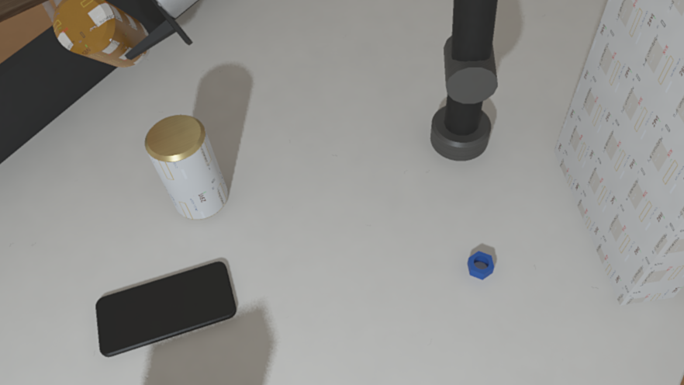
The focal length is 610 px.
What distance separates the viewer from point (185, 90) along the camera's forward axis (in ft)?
2.845

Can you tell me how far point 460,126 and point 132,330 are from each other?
1.436 feet

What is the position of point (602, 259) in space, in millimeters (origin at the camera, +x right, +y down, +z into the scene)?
(286, 74, 669)

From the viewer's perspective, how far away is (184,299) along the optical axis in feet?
2.198

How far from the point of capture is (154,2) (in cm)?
66.0

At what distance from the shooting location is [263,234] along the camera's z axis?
0.721 m

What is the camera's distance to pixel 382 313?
65.5cm

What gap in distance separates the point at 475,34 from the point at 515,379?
1.141 ft

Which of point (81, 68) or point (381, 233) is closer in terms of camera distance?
point (381, 233)

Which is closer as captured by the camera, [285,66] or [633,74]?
[633,74]

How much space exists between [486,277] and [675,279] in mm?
185

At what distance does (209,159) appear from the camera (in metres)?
0.678

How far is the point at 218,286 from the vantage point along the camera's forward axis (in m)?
0.677

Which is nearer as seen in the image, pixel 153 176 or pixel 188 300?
pixel 188 300

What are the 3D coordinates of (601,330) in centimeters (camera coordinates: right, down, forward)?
(26.8, 14.2, 63.0)

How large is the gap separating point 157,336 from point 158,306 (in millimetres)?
35

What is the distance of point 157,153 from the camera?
0.643 metres
